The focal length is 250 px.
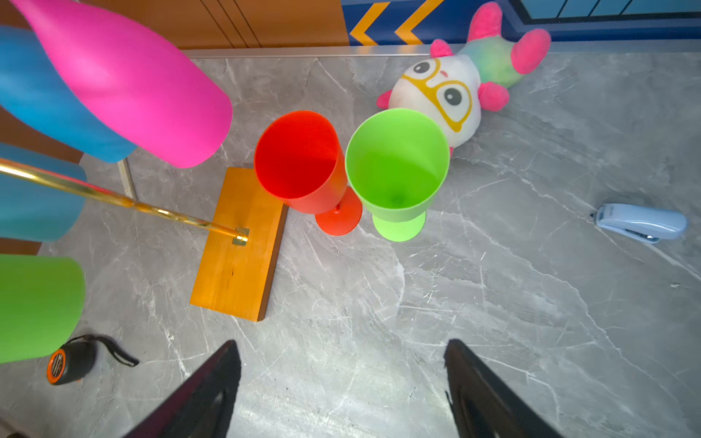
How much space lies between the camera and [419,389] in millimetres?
293

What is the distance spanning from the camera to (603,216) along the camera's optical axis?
277 mm

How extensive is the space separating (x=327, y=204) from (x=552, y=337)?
0.951 feet

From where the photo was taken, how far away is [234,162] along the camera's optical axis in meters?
0.448

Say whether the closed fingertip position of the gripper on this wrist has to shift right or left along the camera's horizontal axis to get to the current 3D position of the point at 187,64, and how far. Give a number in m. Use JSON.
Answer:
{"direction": "left", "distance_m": 0.121}

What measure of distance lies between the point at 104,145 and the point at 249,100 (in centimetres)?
28.8

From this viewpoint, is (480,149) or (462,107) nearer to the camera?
(462,107)

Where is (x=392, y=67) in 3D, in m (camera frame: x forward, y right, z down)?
(0.419, 0.086, -0.231)

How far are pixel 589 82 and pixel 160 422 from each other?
51.8cm

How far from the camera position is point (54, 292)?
0.204 metres

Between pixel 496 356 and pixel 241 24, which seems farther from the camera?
pixel 241 24

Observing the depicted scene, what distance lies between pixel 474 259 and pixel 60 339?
425 millimetres

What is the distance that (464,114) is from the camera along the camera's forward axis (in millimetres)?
297

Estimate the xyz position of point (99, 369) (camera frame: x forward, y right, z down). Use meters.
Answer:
(0.405, -0.401, 0.244)

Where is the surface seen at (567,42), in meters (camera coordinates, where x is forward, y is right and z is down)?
(0.360, 0.331, -0.233)

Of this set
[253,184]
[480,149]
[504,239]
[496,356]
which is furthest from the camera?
[253,184]

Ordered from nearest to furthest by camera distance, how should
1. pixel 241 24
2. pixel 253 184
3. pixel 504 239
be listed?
pixel 504 239
pixel 253 184
pixel 241 24

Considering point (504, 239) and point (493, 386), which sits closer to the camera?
point (493, 386)

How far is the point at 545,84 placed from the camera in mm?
349

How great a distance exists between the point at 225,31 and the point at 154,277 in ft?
1.576

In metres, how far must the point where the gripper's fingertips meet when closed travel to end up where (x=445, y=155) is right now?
0.159

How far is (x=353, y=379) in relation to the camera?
0.313 m

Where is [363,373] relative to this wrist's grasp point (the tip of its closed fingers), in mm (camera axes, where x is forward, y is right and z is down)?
(217, 28, 141)

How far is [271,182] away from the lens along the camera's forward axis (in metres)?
0.239

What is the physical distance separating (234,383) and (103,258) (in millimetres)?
555

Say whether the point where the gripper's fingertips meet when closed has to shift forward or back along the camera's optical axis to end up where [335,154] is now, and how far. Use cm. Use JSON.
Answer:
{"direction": "forward", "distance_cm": 18.3}

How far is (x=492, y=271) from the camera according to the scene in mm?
306
